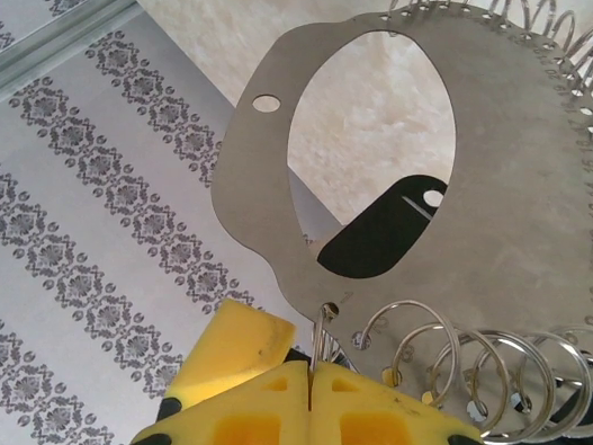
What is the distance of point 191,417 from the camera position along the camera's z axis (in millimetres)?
69

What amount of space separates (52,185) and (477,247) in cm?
67.0

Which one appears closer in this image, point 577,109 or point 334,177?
point 577,109

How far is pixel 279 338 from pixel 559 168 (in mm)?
109

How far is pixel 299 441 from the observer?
62 millimetres

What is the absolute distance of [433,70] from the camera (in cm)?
32.1

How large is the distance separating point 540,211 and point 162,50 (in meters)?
0.713

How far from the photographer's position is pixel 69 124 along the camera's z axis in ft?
2.215

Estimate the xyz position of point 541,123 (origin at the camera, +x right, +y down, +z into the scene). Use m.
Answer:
(0.088, -0.035, 0.154)

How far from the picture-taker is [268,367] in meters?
0.108

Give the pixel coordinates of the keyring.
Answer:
(532, 202)

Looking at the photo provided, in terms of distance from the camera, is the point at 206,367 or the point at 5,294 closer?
the point at 206,367

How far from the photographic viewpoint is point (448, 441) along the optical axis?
0.200 feet

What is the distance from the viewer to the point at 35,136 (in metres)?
0.661

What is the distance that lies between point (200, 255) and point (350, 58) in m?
0.413

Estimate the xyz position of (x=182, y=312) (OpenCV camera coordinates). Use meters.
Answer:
(-0.171, 0.135, 0.672)

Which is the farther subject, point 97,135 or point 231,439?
point 97,135

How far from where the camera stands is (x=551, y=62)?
0.556 feet
